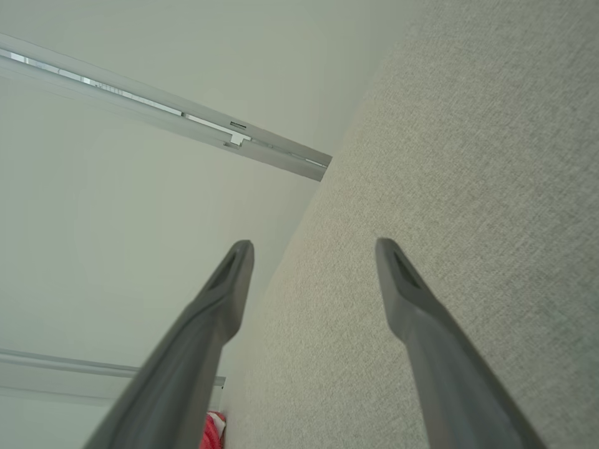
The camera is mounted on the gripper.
Using depth, how far is the spot at column 556, row 119 from the spot at column 20, row 395?
147.9 cm.
Please give distance of the spot at column 475, row 287 from the spot at column 415, row 342.
10.8 cm.
Could you check which is nearer to the camera, the spot at column 556, row 119 or the spot at column 20, row 395?
The spot at column 556, row 119.
Can you tell how far the spot at column 407, row 396 is from the camera?
18.5 cm.
What depth does the camera see the spot at column 342, row 341 at?
25.8 cm.
distance from camera to the spot at column 415, row 342?
7.7 cm.
How far are the spot at column 159, row 142 and the spot at column 407, row 396 from each other?
66.1 cm.
please estimate depth for the spot at column 475, row 287
16.2 cm.
